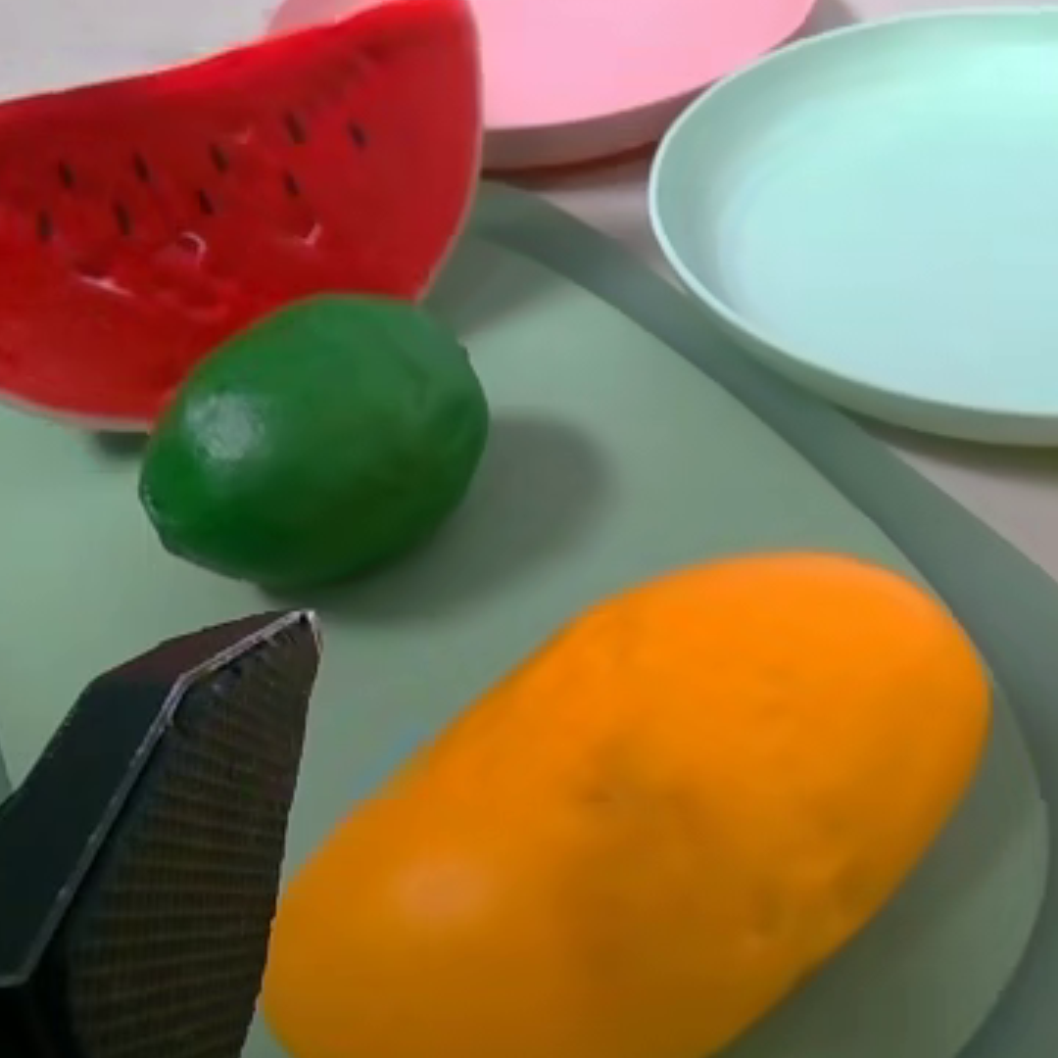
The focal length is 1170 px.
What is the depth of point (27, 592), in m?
0.257
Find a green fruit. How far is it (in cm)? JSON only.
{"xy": [318, 445], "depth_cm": 21.5}
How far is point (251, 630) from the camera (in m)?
0.089
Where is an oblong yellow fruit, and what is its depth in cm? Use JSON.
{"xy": [706, 783], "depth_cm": 15.0}
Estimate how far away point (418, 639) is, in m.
0.237
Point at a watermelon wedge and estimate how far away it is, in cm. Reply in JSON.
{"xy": [66, 242], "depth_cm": 24.9}
